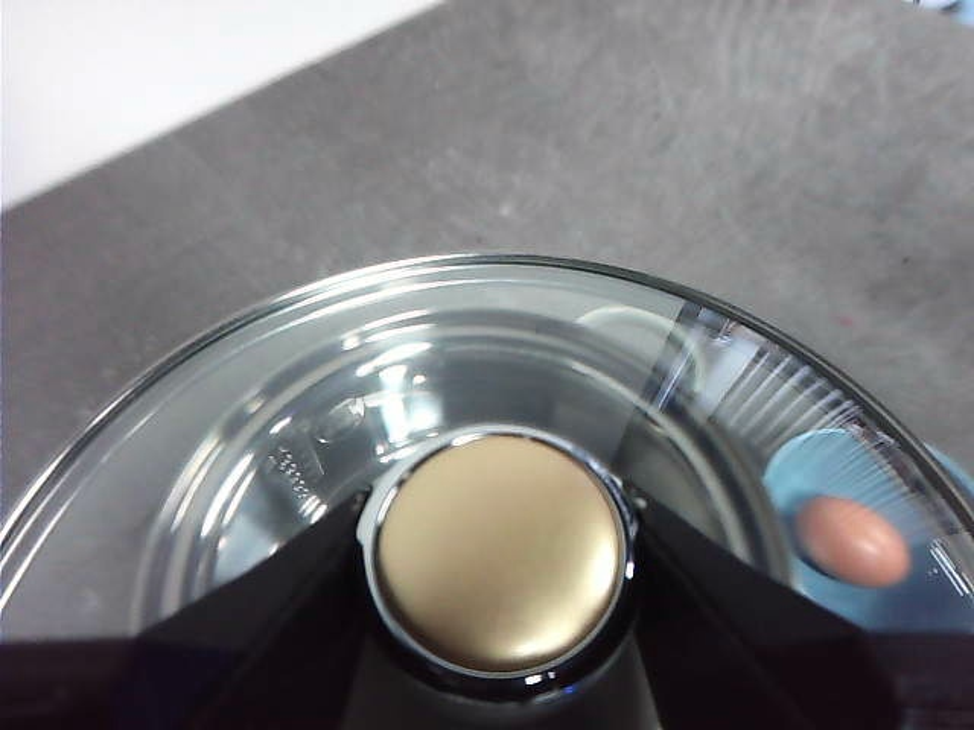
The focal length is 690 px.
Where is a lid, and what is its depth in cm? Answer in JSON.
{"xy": [484, 391], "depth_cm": 19.2}
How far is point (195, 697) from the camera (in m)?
0.07
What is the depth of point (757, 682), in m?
0.07
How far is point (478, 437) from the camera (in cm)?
10.7
